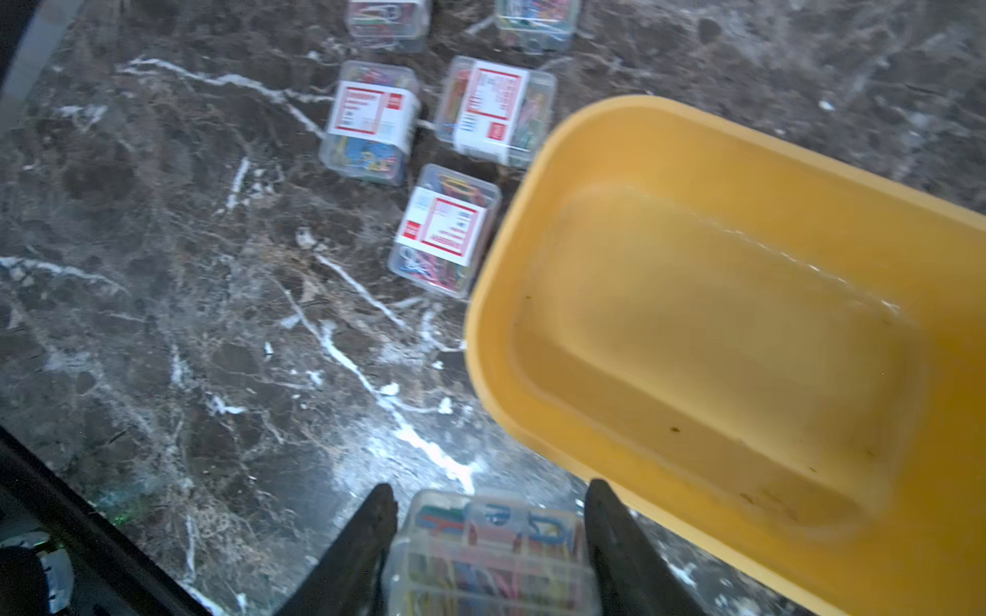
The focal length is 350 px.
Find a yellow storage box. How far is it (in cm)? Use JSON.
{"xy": [537, 176], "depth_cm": 16.4}
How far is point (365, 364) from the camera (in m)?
0.233
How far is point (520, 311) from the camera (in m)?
0.218
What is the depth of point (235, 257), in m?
0.254
